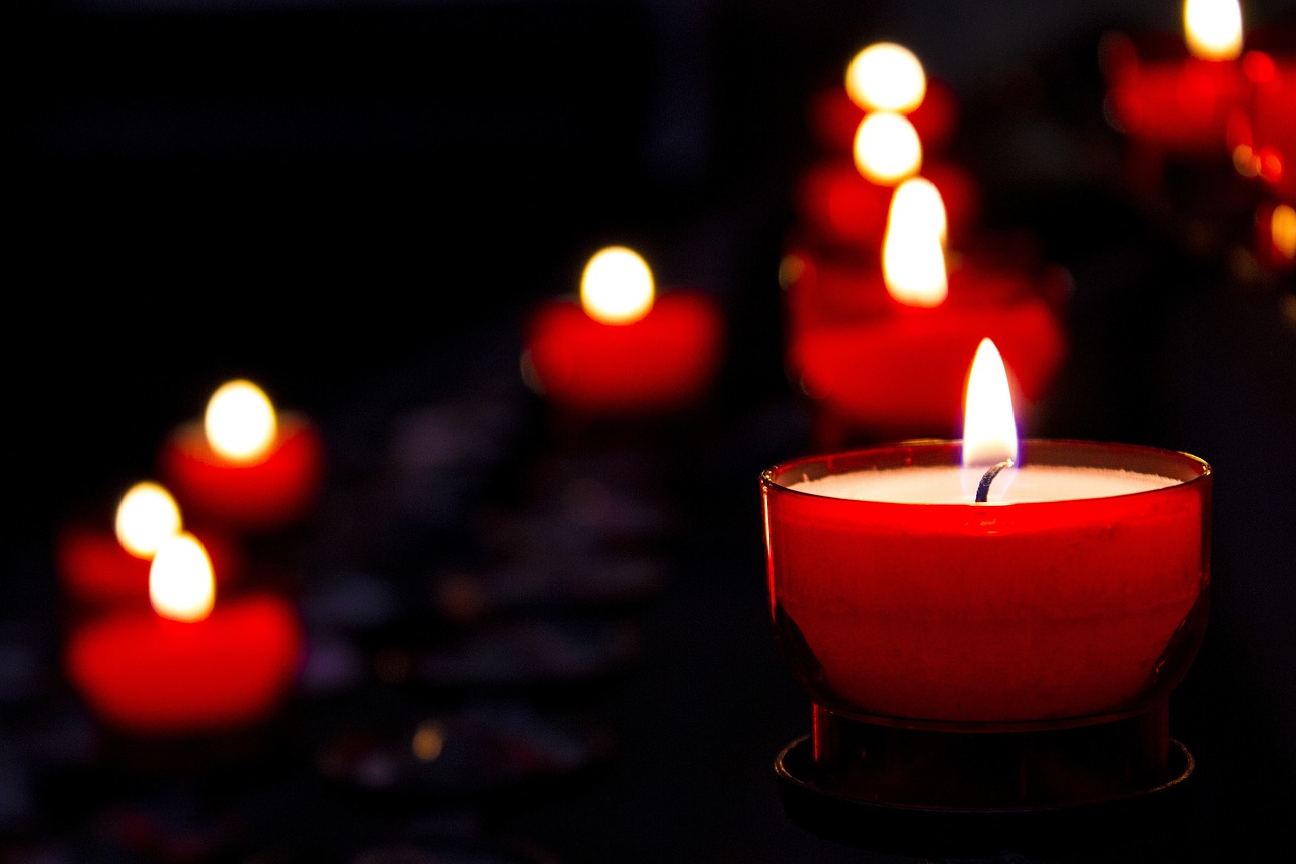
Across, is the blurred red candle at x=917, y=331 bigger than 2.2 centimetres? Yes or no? Yes.
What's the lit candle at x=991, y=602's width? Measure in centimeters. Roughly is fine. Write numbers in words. Six centimetres.
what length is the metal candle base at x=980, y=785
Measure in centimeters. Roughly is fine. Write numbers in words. Six centimetres.
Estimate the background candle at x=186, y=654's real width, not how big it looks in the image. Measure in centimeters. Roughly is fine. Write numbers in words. Six centimetres.
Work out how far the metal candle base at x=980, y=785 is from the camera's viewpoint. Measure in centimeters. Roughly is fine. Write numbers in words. Thirty-five centimetres.
